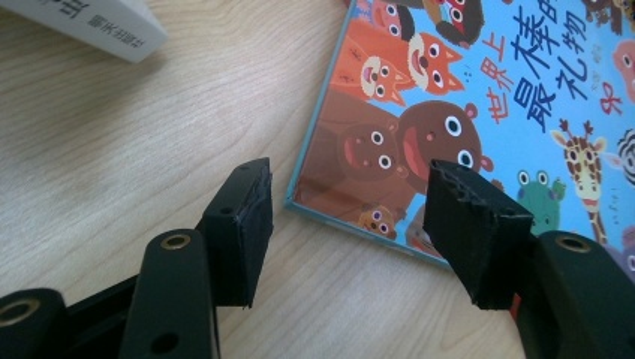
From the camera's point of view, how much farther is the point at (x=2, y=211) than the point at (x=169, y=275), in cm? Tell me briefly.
That's about 3.8 centimetres.
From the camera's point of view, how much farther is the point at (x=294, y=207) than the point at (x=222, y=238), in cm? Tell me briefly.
That's about 4.3 centimetres.
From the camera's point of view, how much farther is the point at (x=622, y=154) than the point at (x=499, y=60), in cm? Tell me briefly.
That's about 2.9 centimetres.
